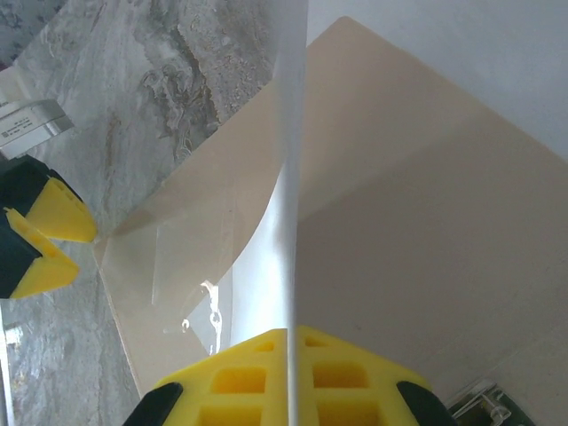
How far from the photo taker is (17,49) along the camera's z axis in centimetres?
59.5

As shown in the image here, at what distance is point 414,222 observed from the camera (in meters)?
0.208

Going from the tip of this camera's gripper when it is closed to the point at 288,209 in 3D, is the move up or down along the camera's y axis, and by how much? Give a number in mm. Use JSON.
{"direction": "up", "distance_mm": 39}

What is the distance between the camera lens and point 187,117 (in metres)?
0.330

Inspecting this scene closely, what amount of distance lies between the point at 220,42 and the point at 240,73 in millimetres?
55

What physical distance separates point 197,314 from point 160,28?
334mm

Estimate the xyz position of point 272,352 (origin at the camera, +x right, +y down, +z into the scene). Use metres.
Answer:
(-0.003, 0.031, 0.076)

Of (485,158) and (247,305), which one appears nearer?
(485,158)

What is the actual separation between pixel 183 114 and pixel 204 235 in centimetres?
13.3

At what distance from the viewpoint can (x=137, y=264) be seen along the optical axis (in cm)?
29.8

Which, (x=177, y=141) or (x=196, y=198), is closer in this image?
(x=196, y=198)

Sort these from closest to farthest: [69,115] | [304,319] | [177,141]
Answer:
[304,319] → [177,141] → [69,115]

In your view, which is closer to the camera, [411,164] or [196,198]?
[411,164]

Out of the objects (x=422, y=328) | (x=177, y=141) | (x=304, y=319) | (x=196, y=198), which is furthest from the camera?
(x=177, y=141)

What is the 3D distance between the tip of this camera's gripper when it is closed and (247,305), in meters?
0.151

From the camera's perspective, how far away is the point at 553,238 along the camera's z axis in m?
0.176

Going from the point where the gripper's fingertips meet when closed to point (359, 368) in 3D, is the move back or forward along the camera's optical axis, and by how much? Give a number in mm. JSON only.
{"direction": "back", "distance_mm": 24}

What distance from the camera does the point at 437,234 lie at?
0.200 m

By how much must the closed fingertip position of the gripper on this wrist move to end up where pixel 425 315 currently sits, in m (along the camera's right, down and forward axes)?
(0.076, 0.021, 0.097)

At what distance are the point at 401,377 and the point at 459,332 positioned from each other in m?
0.139

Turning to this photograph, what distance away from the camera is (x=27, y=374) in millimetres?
317

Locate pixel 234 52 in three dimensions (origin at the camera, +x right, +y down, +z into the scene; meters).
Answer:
(-0.048, -0.154, 0.330)

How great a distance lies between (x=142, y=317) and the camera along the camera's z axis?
27.8cm

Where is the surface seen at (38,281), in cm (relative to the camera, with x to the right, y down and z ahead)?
(-16.7, 4.6, 23.2)

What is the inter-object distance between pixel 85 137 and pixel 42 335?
0.217m

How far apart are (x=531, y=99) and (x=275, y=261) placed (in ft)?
0.605

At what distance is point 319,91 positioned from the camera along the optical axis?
270mm
